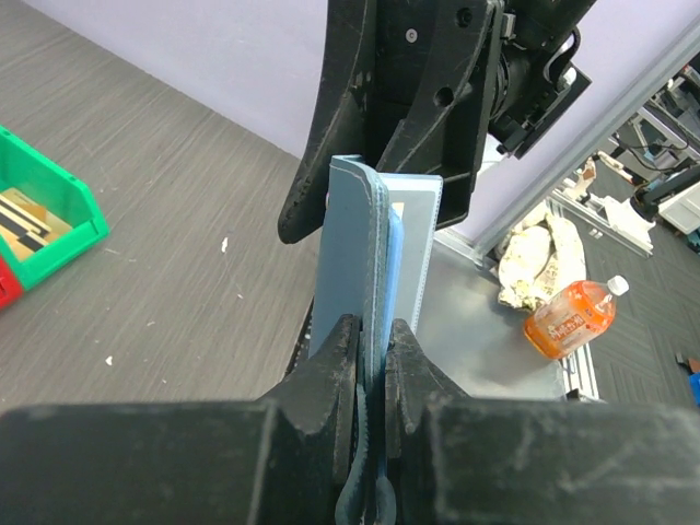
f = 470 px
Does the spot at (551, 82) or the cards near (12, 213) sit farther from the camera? The cards near (12, 213) is farther.
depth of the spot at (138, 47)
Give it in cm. That's 85.2 cm.
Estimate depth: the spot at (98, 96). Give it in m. It's about 0.772 m away.
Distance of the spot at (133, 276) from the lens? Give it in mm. The depth is 612 mm.
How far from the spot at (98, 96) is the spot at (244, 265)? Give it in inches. They're about 14.6 in apart.
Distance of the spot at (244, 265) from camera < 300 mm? No.
